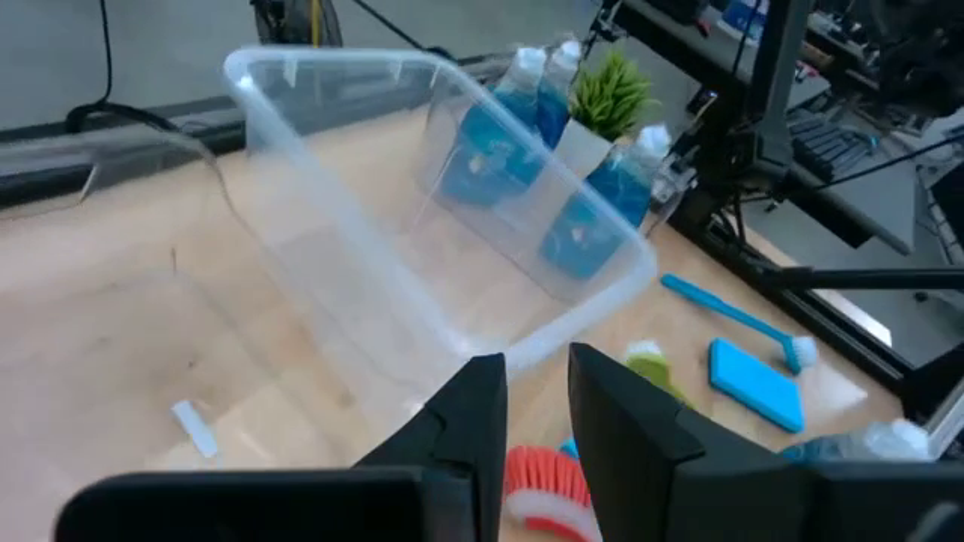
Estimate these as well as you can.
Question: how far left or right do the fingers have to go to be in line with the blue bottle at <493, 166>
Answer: Left by 0.5 centimetres

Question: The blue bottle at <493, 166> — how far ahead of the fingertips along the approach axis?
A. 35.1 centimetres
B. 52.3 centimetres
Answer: A.

